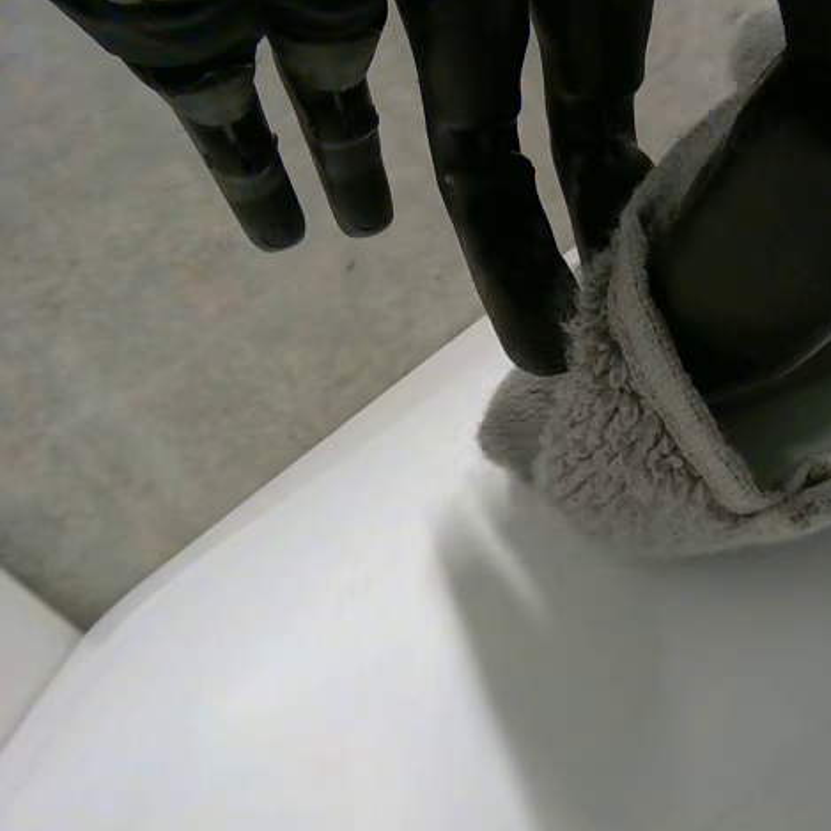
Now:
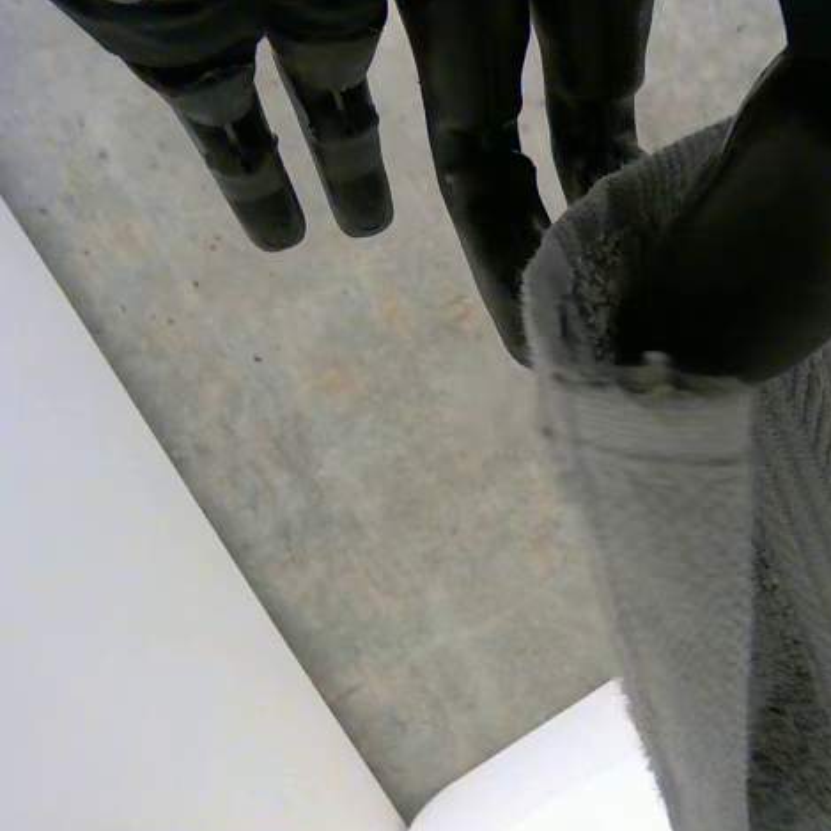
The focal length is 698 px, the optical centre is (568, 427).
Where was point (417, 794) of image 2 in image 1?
[100, 601]
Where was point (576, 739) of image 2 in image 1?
[273, 500]
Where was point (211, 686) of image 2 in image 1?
out of view
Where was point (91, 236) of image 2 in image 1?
out of view
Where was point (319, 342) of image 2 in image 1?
out of view
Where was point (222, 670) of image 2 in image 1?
out of view
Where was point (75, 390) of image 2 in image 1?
out of view
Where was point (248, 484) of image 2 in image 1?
out of view
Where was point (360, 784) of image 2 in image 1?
out of view
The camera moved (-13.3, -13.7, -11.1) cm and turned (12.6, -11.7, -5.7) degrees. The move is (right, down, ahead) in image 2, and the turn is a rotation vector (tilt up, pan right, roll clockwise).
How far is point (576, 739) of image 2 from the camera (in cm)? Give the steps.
In image 1: (273, 500)
Lens distortion: small
Corrected for the turn = (273, 500) rotated by (-12.6, 11.7, 5.7) degrees = (408, 629)
Parallax in x = 408 - 576 = -168 px
Pixels from centre = 408 - 568 = -160 px
Depth = (focal length · move right - pixels from centre · move ahead) / parallax = (698 · (-13.3) - (-160) · (-11.1)) / (-168) = (-9283.4 - 1776) / (-168) = -11059.4 / (-168) = 65.8 cm
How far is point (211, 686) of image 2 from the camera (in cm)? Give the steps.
In image 1: out of view, so can't triangulate
Estimated depth ≈ 52.7 cm
